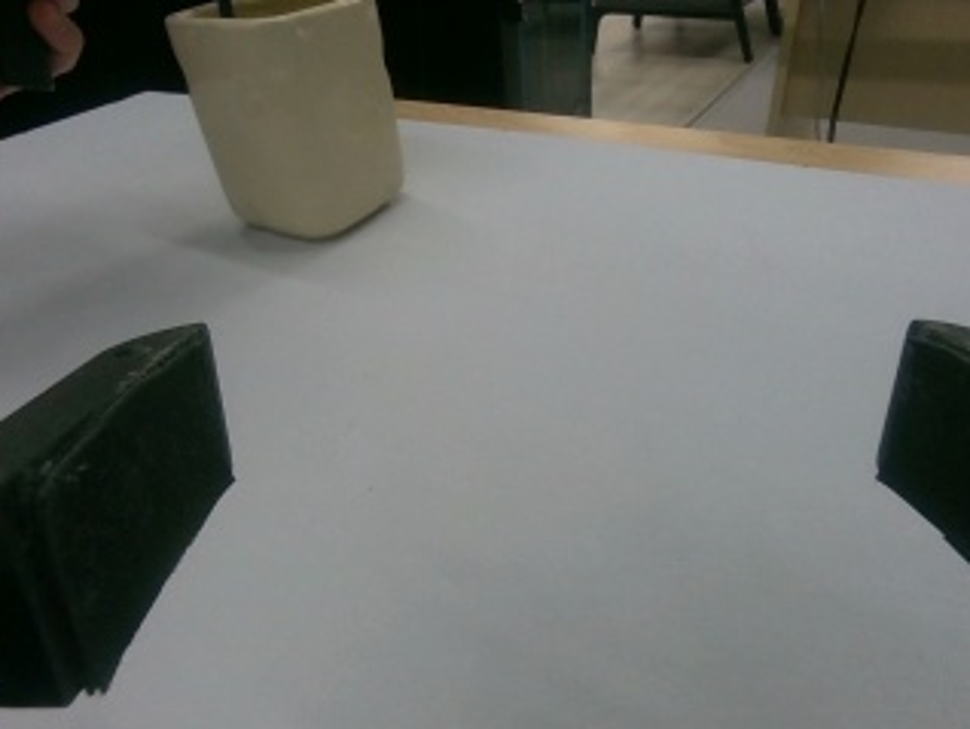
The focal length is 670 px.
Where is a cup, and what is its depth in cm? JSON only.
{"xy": [285, 62], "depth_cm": 29.2}
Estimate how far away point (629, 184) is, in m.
0.38
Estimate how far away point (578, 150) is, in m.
0.43
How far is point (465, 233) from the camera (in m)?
0.35
